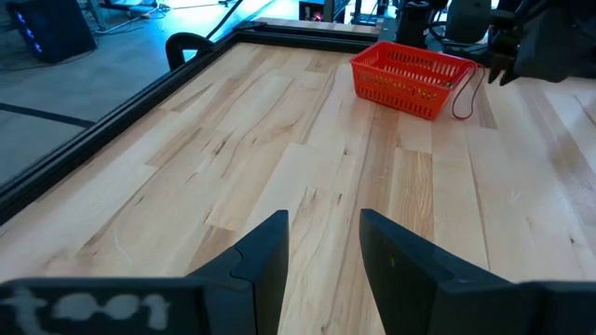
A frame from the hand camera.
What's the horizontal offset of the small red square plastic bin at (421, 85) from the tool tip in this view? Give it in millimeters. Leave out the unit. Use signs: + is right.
147
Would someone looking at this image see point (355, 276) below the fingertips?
yes
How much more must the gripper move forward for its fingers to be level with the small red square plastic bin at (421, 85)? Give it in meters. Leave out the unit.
0.311
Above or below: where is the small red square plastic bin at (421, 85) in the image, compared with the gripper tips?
above
